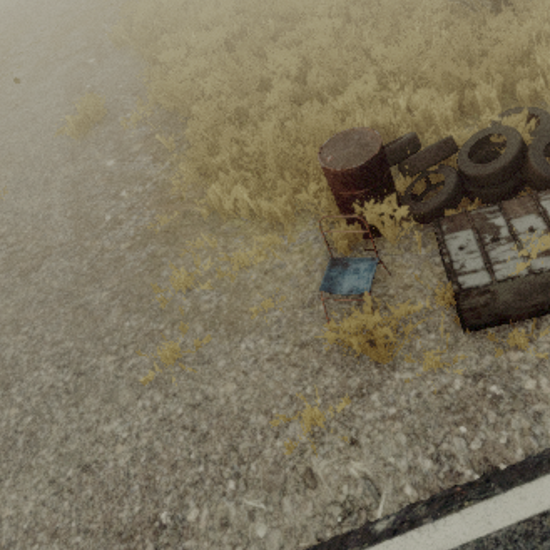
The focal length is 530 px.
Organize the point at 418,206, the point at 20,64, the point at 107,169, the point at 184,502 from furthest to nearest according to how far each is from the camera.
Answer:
the point at 20,64 → the point at 107,169 → the point at 418,206 → the point at 184,502

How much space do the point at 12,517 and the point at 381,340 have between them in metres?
3.25

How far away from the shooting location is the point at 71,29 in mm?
14322

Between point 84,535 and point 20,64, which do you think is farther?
point 20,64

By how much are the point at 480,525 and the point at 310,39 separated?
256 inches

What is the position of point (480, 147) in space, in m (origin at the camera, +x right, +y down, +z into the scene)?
(1.96, -1.21, 4.86)

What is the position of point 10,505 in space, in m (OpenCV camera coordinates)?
(-2.09, 1.82, 4.62)

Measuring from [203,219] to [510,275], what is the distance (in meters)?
3.87

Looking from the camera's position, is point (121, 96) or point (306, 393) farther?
point (121, 96)

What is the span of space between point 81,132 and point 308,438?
7.72 metres

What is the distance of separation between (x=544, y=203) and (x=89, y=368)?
4271 millimetres

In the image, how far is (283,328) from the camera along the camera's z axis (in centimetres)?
471

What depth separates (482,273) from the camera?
12.0 ft

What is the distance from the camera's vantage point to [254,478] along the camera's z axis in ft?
12.9

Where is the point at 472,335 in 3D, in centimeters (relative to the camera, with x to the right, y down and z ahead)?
(149, 44, 397)

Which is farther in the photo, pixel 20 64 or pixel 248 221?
pixel 20 64

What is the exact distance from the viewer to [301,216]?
18.4ft

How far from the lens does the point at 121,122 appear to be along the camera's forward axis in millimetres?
9121

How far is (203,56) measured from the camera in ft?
28.3

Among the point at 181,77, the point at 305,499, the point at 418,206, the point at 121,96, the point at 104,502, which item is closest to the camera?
the point at 305,499

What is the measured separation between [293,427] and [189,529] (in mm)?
964

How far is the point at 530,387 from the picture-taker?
3553 millimetres

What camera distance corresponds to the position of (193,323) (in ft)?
17.0
